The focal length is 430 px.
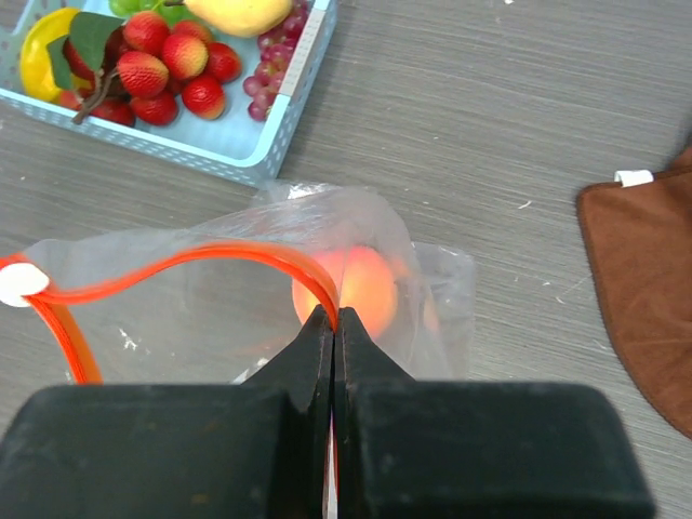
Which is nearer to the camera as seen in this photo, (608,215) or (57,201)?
(608,215)

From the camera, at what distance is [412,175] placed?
39.4 cm

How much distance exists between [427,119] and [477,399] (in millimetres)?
403

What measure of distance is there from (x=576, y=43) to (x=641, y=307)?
10.02 inches

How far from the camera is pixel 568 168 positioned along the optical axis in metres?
0.384

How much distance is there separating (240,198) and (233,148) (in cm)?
5.0

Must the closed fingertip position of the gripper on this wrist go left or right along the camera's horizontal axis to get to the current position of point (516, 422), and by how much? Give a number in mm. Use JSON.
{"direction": "right", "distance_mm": 16}

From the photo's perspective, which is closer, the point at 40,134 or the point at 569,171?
the point at 569,171

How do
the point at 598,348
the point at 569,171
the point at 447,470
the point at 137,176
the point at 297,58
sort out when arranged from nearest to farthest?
the point at 447,470 → the point at 297,58 → the point at 598,348 → the point at 569,171 → the point at 137,176

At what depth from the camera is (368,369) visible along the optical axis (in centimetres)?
9.0

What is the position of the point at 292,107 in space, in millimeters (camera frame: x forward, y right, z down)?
(357, -40, -132)

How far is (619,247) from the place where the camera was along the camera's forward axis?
366 mm

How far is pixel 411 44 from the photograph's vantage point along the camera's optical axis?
0.416m

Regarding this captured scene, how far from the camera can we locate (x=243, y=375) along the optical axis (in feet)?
1.228

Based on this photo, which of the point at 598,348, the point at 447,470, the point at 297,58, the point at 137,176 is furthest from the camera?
the point at 137,176

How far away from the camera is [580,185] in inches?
14.99

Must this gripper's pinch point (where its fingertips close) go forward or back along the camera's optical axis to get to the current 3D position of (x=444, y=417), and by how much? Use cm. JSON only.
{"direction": "back", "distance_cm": 11.6}

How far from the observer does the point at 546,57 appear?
40.4cm

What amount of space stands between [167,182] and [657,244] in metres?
0.449

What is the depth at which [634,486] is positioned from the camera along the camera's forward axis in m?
0.030

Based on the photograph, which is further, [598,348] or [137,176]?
[137,176]

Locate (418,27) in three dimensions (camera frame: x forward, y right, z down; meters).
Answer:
(0.419, 0.078, -0.235)

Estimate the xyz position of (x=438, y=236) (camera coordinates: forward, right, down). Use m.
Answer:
(0.382, 0.088, -0.025)

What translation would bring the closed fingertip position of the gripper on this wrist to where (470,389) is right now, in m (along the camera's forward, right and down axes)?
(-0.115, 0.013, -0.008)

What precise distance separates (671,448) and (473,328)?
0.595ft

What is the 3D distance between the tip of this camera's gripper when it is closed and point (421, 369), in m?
0.226

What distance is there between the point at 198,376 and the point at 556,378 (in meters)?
0.310
